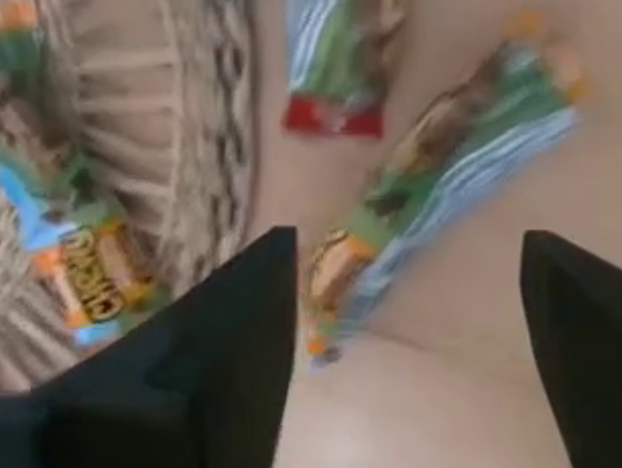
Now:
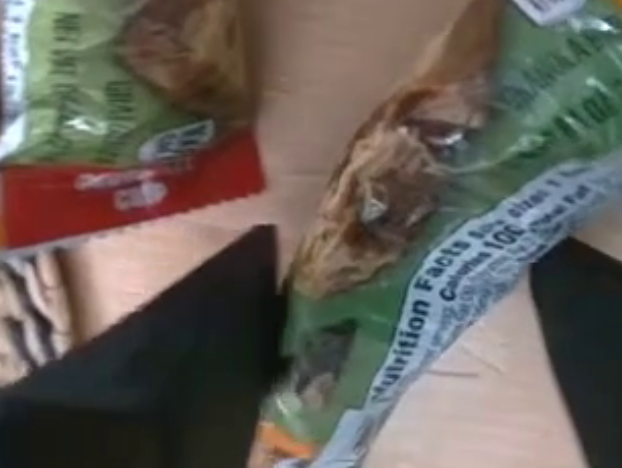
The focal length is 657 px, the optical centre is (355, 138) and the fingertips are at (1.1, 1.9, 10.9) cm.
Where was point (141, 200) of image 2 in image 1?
[329, 121]
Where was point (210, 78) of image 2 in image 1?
[377, 70]
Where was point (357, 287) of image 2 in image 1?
[415, 176]
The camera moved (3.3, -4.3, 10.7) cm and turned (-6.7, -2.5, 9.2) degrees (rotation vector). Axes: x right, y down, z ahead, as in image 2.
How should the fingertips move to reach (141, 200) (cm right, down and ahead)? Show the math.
In image 1: (329, 121)
Lens distortion: small
Corrected for the turn = (329, 121) rotated by (6.7, 2.5, -9.2) degrees = (349, 46)
Parallax in x = 349 - 141 = 208 px
Pixels from centre = 349 - 355 = -6 px
Depth = (focal length * move right - pixels from centre * move ahead) / parallax = (657 * 3.3 - (-6) * 10.7) / 208 = (2168.1 - (-64.2)) / 208 = 2232.3 / 208 = 10.7 cm
Right of the camera = (x - centre x) * depth / focal length = (141 - 355) * 10.7 / 657 = -3.5 cm
Down from the camera = (y - centre y) * depth / focal length = (200 - 138) * 10.7 / 657 = 1.0 cm
Offset = (right, down, depth) - fingertips = (-3.5, 1.0, 10.7) - (1.1, 1.9, 10.9) = (-4.6, -0.9, -0.2) cm
Between the fingers? maybe
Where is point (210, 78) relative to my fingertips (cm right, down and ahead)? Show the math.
In image 1: (377, 70)
Lens distortion: small
Corrected for the turn = (377, 70) rotated by (6.7, 2.5, -9.2) degrees = (389, -14)
Parallax in x = 389 - 210 = 179 px
Pixels from centre = 389 - 355 = 34 px
Depth = (focal length * move right - pixels from centre * move ahead) / parallax = (657 * 3.3 - 34 * 10.7) / 179 = (2168.1 - 363.8) / 179 = 1804.3 / 179 = 10.1 cm
Right of the camera = (x - centre x) * depth / focal length = (210 - 355) * 10.1 / 657 = -2.2 cm
Down from the camera = (y - centre y) * depth / focal length = (78 - 138) * 10.1 / 657 = -0.9 cm
Offset = (right, down, depth) - fingertips = (-2.2, -0.9, 10.1) - (1.1, 1.9, 10.9) = (-3.3, -2.8, -0.8) cm
Between the fingers? no
